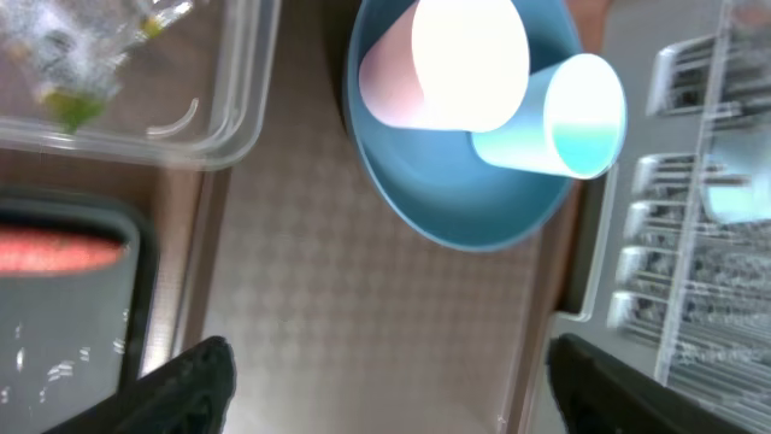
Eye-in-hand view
Project the fingertip-to-small pink cup vector onto the approach axis: how long is it? In cm, please. Answer in JSON.
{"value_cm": 13.5}
Compute the lateral displacement of the blue plate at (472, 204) from the center of the fingertips. In cm, please. Answer in JSON. Positive means right.
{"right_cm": 6.5}
Find the distance between the black tray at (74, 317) and the camera. In cm, please. Answer in JSON.
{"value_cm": 19.5}
Estimate how far the small pink cup sits to the left or right of the gripper tips. In cm, please. Answer in JSON. Positive means right.
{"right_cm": 2.9}
does the gripper need to shift left to line up with the black tray
Answer in JSON.
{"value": true}
